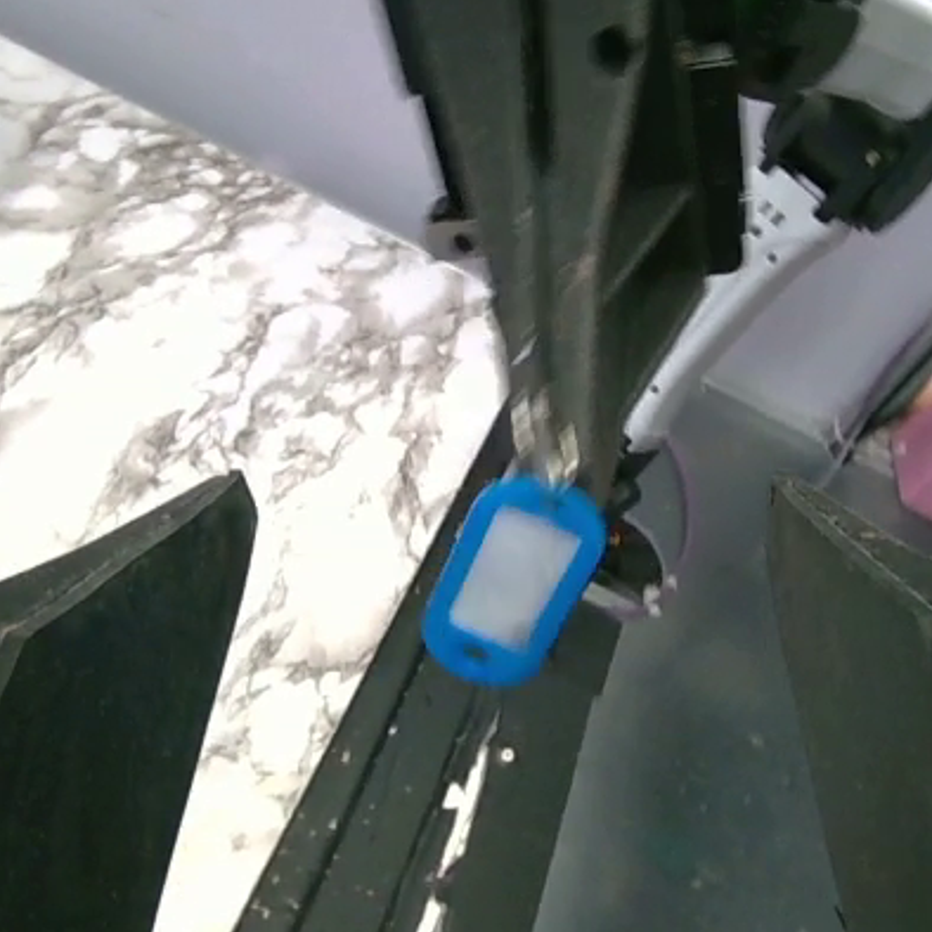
### How wide is the blue tag at pixel (x=531, y=540), so I know how far to open the claw? No need to be exact. Write numbers in words.
two centimetres

### Distance of the blue tag at pixel (x=531, y=540) from the lens? No need to be exact. Write numbers in words.
fifteen centimetres

